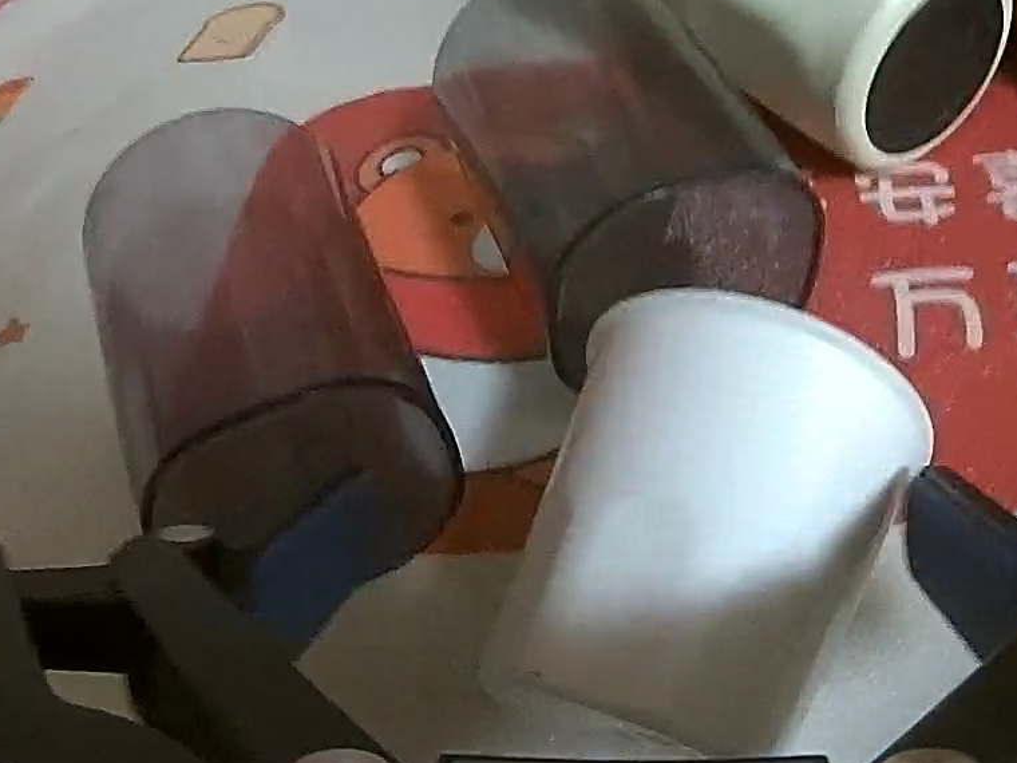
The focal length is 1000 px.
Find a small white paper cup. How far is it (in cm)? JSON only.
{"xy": [720, 516], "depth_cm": 14.2}
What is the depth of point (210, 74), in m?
0.36
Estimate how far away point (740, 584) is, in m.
0.14
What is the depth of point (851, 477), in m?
0.15
